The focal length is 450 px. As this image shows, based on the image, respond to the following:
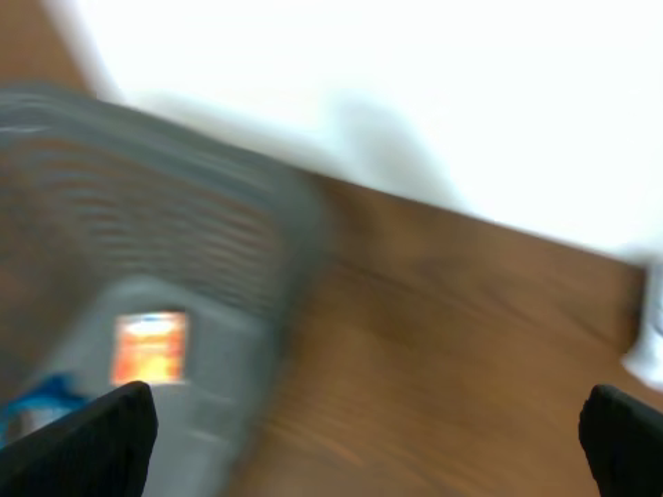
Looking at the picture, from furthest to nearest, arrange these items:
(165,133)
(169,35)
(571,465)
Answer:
(169,35) > (571,465) > (165,133)

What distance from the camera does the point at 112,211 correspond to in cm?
43.6

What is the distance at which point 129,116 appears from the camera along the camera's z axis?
34.3 cm

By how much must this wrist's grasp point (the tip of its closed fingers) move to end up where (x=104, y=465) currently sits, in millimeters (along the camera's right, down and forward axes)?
(-47, 6, -11)

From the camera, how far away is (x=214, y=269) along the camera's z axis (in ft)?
1.545

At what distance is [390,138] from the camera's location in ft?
1.754

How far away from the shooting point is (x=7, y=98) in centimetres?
35.0

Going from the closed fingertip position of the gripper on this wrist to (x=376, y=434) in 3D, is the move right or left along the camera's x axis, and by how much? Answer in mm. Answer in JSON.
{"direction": "right", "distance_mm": 43}

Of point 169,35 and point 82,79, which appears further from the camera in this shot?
point 82,79

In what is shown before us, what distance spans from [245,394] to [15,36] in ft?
1.639

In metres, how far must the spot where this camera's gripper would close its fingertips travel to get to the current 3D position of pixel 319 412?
0.428

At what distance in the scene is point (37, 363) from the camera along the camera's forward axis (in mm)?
483

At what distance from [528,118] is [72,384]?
0.552 metres

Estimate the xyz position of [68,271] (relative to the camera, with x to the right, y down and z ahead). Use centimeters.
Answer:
(-27.1, 2.4, 48.2)

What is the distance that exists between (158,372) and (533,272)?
1.565 ft

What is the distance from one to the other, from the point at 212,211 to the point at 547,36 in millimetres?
327

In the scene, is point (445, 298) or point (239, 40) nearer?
point (239, 40)

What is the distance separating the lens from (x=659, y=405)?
1.630ft

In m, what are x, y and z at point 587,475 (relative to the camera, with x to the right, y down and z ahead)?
(0.277, 0.246, 0.461)

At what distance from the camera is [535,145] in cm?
47.6

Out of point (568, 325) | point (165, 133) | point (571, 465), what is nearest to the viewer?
point (165, 133)

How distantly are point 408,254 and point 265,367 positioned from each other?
0.766ft

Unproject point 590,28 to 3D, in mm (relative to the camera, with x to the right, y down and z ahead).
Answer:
(217, -185, 358)

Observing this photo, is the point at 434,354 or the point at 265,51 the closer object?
the point at 265,51

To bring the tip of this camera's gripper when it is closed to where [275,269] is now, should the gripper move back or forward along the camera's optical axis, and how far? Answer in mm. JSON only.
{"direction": "forward", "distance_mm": 320}

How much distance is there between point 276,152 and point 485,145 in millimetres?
279

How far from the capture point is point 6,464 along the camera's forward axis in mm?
64
